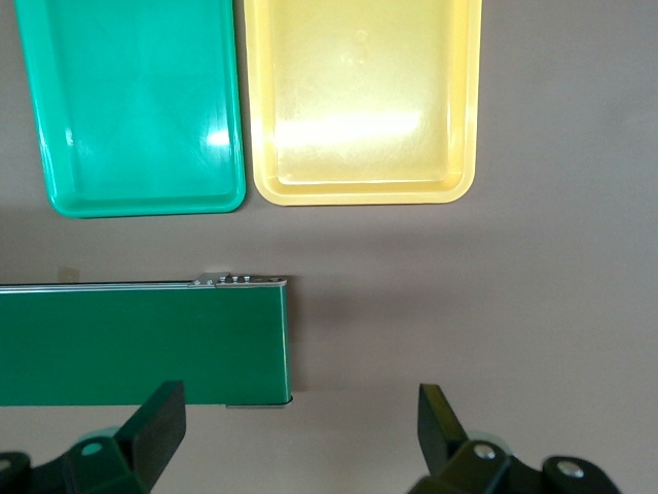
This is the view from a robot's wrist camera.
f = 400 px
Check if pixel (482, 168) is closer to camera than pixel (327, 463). yep
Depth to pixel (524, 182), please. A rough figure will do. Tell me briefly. Estimated at 50 cm.
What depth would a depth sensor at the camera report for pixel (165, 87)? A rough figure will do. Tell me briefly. Around 49 cm.
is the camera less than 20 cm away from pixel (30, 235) nope
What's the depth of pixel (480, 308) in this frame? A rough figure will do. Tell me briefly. 53 cm or so.
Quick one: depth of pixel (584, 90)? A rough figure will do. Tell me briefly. I'd say 47 cm.
